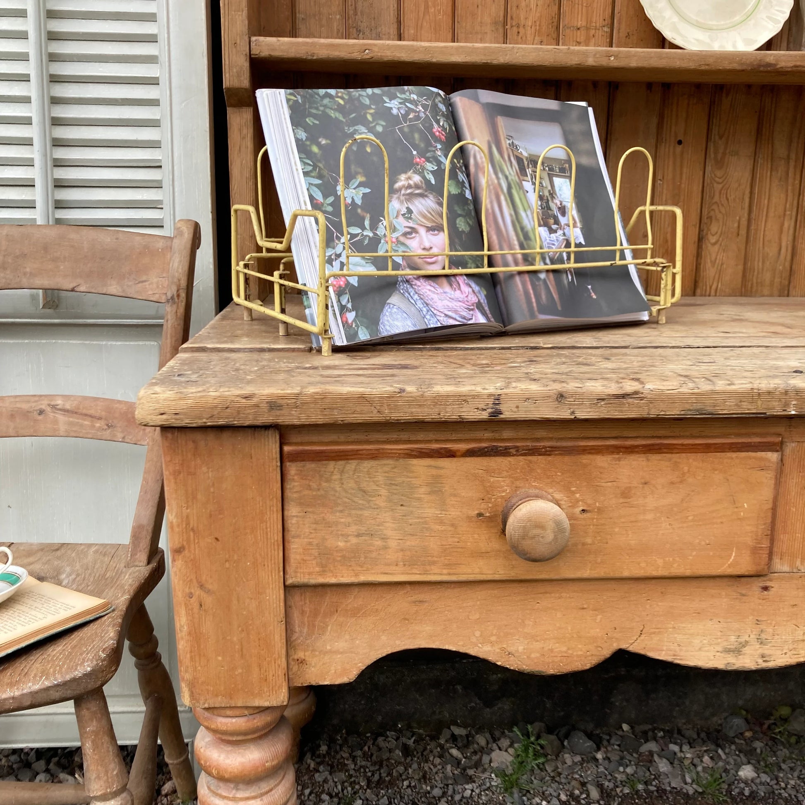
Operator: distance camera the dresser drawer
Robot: Roughly 90.7 cm
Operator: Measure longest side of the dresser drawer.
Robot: Roughly 39.8 cm
